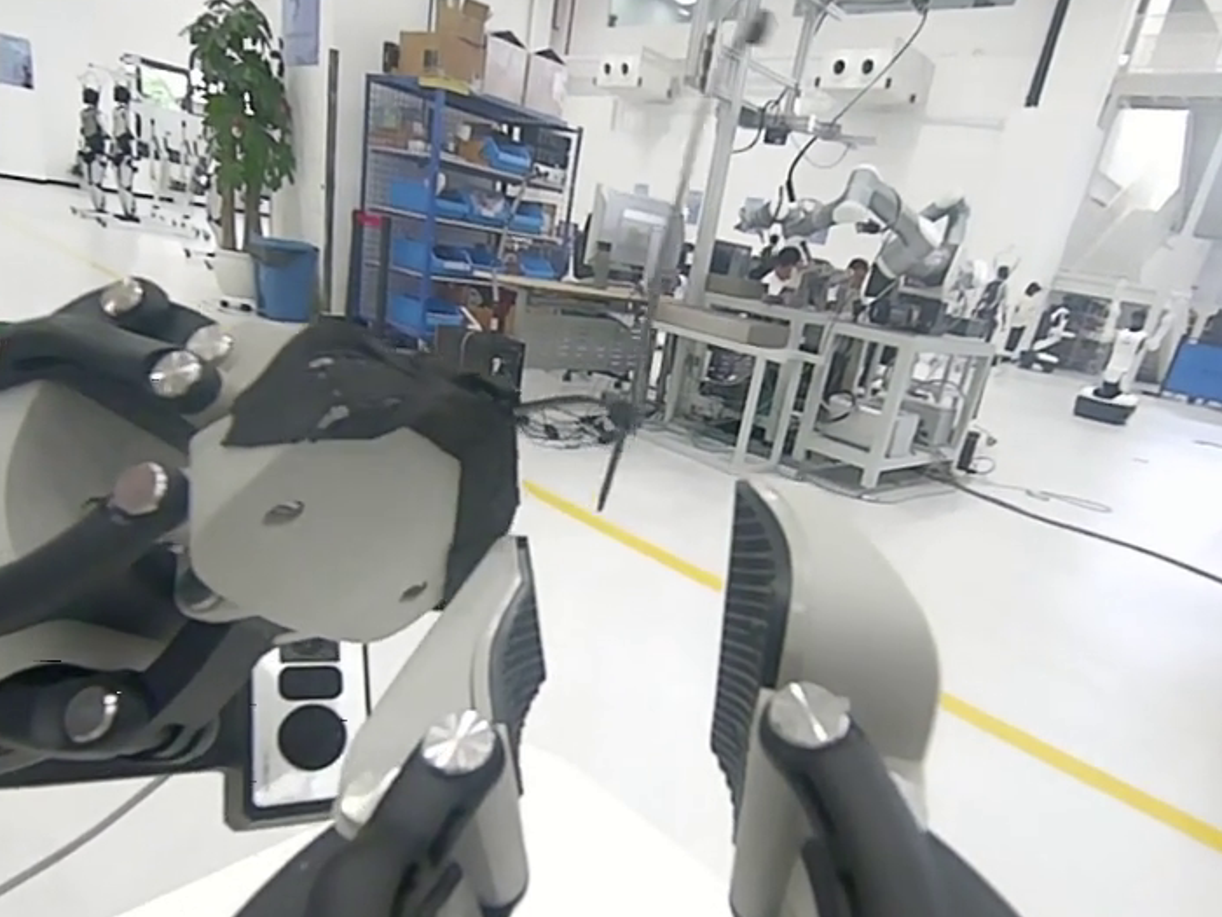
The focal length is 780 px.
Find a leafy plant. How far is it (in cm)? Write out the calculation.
Pixel: (234, 44)
Edges: (203, 128), (291, 113)
Span in pixels = √((291 − 203)² + (128 − 113)²) = 89 px
Real span ≈ 56.4 cm
Distance = focal length × real span ÷ span in pixels = 780 × 56.4 ÷ 89 = 494.3 cm
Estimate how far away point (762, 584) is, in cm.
10.6
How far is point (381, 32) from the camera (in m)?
4.51
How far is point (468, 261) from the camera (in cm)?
477.8
